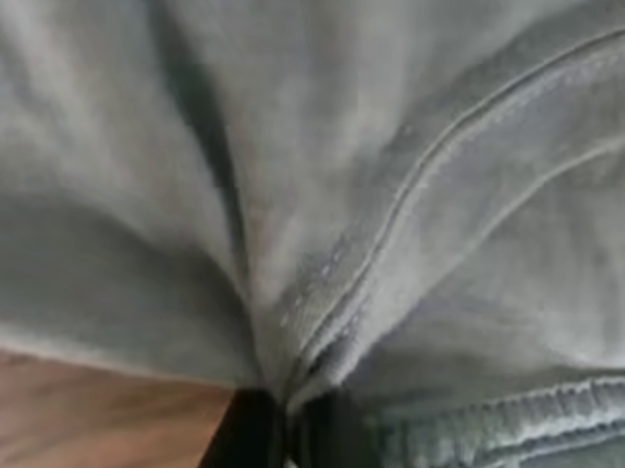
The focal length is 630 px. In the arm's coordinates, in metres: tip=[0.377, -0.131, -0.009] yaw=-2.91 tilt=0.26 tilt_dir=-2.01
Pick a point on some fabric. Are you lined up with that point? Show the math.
Fabric: at (393, 107)
Where the gripper would land: (287, 371)
Offset right in the image ≈ 0.016 m
Offset up in the image ≈ 0.041 m
Image right, in the arm's axes = (cos(yaw), sin(yaw)) = (cos(-2.91), sin(-2.91)) = (-0.973, -0.230)
Image up, in the arm's axes = (-sin(yaw), cos(yaw)) = (0.230, -0.973)
Move = offset right · image right + offset up · image up = 0.016 · (-0.973, -0.230) + 0.041 · (0.230, -0.973) = (-0.006, -0.044) m
New position = tip + move = (0.377, -0.131) + (-0.006, -0.044) = (0.371, -0.175) m
Distance to move = √((-0.006)² + (-0.044)²) = 0.044 m
Lined up (within 0.02 m)? 0.044 ≥ 0.02, so no
